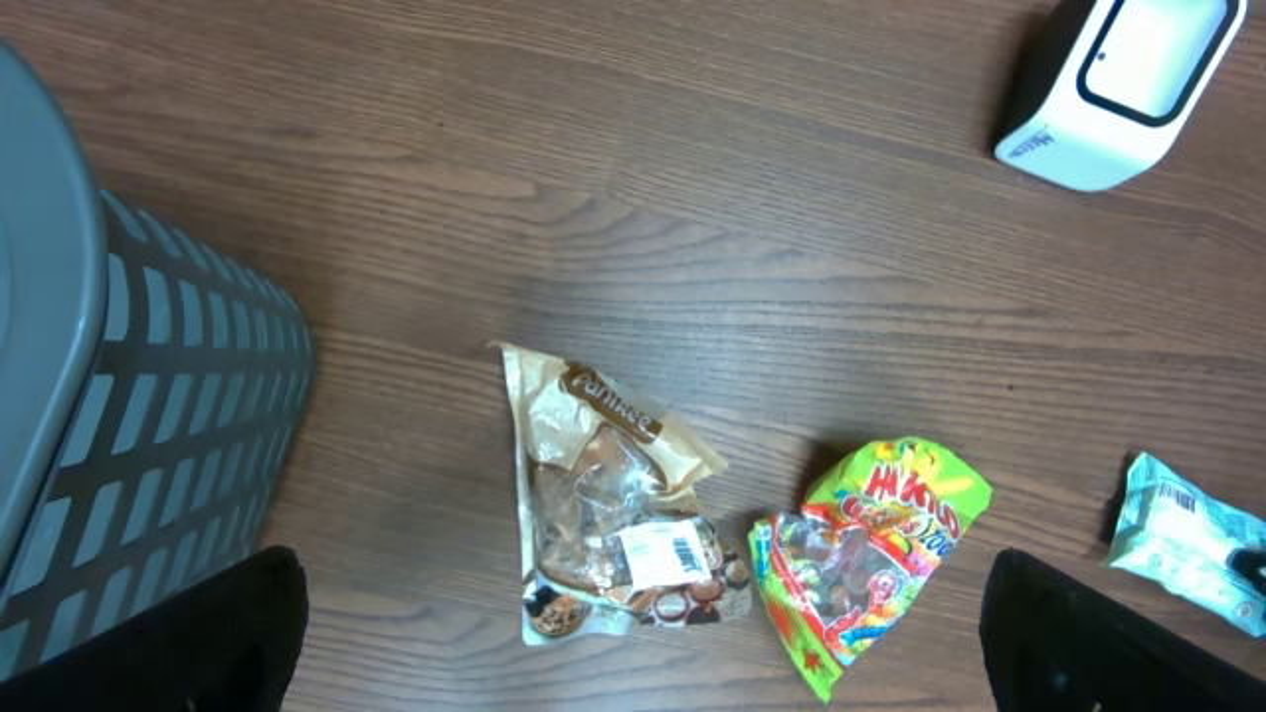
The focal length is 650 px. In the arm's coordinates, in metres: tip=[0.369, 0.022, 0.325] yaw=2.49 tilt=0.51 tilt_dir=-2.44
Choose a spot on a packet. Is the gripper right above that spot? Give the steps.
Packet: at (845, 556)
Spot straight below the gripper: (574, 430)
Error right in the image ≈ 0.169 m
Error up in the image ≈ -0.078 m
Image right, in the arm's axes = (cos(yaw), sin(yaw)) = (cos(2.49), sin(2.49)) = (-0.795, 0.606)
Image up, in the arm's axes = (-sin(yaw), cos(yaw)) = (-0.606, -0.795)
Move = error right × image right + error up × image up = 0.169 × (-0.795, 0.606) + (-0.078) × (-0.606, -0.795) = (-0.087, 0.164) m
Target = tip + move = (0.369, 0.022) + (-0.087, 0.164) = (0.282, 0.186) m
Length of the move = √((-0.087)² + 0.164²) = 0.186 m
Lined up (within 0.02 m)? 0.186 ≥ 0.02, so no
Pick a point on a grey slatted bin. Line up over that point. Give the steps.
Grey slatted bin: at (155, 343)
Spot straight below the gripper: (574, 430)
Error right in the image ≈ -0.144 m
Error up in the image ≈ 0.041 m
Image right, in the arm's axes = (cos(yaw), sin(yaw)) = (cos(2.49), sin(2.49)) = (-0.795, 0.606)
Image up, in the arm's axes = (-sin(yaw), cos(yaw)) = (-0.606, -0.795)
Move = error right × image right + error up × image up = -0.144 × (-0.795, 0.606) + 0.041 × (-0.606, -0.795) = (0.090, -0.120) m
Target = tip + move = (0.369, 0.022) + (0.090, -0.120) = (0.459, -0.098) m
Length of the move = √(0.090² + (-0.120)²) = 0.150 m
Lined up before the move (within 0.02 m)? 0.150 ≥ 0.02, so no
